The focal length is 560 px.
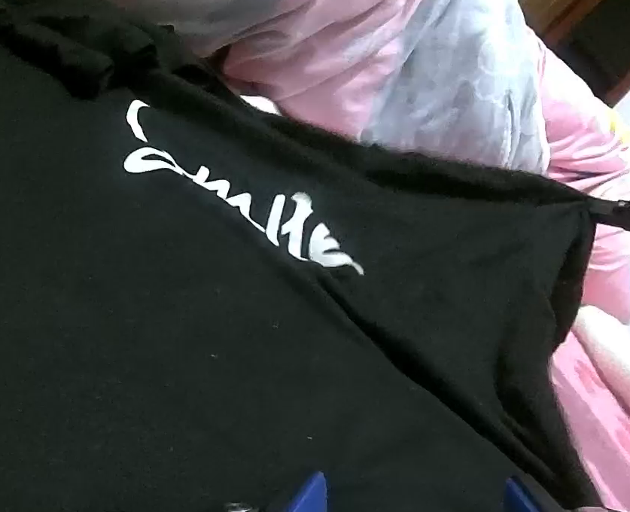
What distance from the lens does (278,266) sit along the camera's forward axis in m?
0.26

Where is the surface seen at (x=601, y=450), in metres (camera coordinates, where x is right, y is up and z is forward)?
(0.222, -0.149, 0.378)

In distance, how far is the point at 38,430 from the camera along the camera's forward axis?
118 millimetres

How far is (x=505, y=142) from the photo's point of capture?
558mm

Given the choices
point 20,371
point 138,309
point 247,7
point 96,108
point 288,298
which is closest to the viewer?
point 20,371

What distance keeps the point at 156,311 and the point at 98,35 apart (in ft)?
0.68

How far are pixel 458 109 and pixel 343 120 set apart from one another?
0.12m

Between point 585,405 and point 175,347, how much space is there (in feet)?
1.35

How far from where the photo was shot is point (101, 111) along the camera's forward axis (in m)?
0.28

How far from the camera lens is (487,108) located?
54.0cm

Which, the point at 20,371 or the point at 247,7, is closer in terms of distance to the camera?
the point at 20,371

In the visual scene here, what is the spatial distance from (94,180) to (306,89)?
30.0 centimetres

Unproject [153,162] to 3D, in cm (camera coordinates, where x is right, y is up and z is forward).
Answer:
(-8.2, 4.9, 27.4)

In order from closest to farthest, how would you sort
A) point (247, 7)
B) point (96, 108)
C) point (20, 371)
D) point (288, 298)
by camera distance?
point (20, 371)
point (288, 298)
point (96, 108)
point (247, 7)

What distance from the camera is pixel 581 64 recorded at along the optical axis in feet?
7.69

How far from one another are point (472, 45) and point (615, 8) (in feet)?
7.88

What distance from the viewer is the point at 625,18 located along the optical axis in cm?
219.5

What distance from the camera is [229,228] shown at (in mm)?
260

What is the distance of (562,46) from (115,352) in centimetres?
292.7

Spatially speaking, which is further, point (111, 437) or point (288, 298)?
point (288, 298)

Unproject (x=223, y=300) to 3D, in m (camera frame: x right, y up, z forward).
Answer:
(-0.036, -0.016, 0.215)

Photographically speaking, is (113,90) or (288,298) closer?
(288,298)

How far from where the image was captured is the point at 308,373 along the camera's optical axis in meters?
0.21
